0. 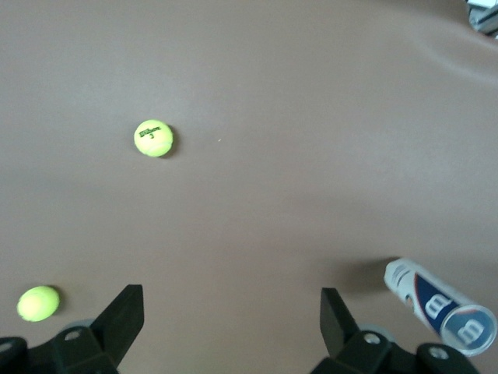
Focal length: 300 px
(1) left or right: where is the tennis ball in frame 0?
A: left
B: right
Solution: A: left
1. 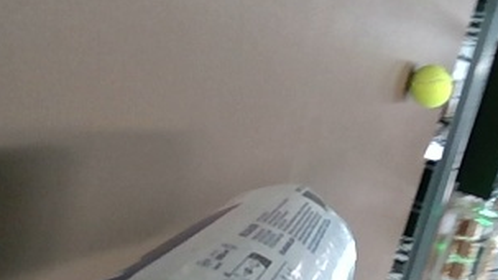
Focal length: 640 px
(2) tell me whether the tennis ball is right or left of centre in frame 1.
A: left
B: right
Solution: B: right
